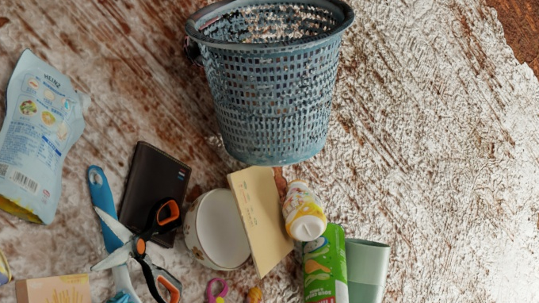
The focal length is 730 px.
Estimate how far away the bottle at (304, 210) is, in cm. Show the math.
Endpoints: (302, 179), (302, 241)
Actual size: about 9.6 cm
Size in the image = 241 - 179 = 62 px
Depth = focal length * actual size / size in the image = 730 * 9.6 / 62 = 113.0 cm
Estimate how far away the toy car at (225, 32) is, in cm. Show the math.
Endpoints: (185, 55), (244, 18)
Actual size: about 10.3 cm
Size in the image = sqrt((244 - 185)^2 + (55 - 18)^2) = 70 px
Depth = focal length * actual size / size in the image = 730 * 10.3 / 70 = 107.4 cm
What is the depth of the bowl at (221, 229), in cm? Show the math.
Endpoints: (205, 192), (230, 270)
Actual size: about 11.4 cm
Size in the image = sqrt((230 - 205)^2 + (270 - 192)^2) = 82 px
Depth = focal length * actual size / size in the image = 730 * 11.4 / 82 = 101.5 cm
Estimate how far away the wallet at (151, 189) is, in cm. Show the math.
Endpoints: (158, 148), (135, 232)
Actual size: about 11.7 cm
Size in the image = sqrt((158 - 135)^2 + (232 - 148)^2) = 87 px
Depth = focal length * actual size / size in the image = 730 * 11.7 / 87 = 98.2 cm
